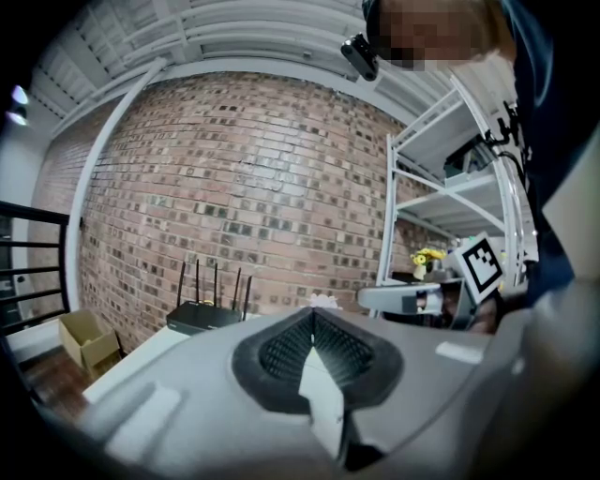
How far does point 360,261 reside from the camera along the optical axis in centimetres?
71.8

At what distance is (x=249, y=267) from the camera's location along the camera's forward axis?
2.029ft

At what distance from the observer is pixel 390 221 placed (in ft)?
2.281

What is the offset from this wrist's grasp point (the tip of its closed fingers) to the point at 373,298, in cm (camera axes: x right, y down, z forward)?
(7.2, 1.7, 3.5)

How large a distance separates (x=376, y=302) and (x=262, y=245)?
563mm

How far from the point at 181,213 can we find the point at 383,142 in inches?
51.37

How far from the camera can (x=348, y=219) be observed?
71.6 cm

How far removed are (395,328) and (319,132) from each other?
3.054 feet

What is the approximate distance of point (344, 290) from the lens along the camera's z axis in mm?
694

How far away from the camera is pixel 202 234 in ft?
1.915

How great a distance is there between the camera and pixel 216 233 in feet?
1.956

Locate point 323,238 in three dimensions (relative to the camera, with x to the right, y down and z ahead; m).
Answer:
(0.101, 0.005, 0.688)

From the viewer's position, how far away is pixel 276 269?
2.099 ft

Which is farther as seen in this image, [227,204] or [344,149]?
[344,149]

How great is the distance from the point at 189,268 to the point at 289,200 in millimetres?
589

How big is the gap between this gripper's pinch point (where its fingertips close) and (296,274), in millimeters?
560

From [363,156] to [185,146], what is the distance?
104.7cm

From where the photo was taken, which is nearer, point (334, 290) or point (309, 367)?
point (309, 367)

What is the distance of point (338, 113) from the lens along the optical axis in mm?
745

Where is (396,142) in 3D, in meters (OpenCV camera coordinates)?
(0.587, -0.608, 0.698)

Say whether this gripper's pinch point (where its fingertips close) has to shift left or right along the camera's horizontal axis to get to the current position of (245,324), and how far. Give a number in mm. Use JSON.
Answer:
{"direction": "left", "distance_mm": 45}

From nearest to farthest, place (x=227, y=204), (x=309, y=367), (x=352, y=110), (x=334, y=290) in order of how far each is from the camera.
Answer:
(x=309, y=367)
(x=227, y=204)
(x=334, y=290)
(x=352, y=110)

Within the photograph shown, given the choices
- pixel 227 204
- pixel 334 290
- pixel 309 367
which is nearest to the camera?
pixel 309 367

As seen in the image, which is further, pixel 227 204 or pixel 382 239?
pixel 382 239

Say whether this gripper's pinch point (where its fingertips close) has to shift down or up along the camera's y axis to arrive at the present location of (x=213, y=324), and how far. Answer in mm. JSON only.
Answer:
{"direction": "down", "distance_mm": 237}

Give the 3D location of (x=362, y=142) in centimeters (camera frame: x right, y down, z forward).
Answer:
(37.5, -60.4, 76.2)

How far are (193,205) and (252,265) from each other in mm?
418
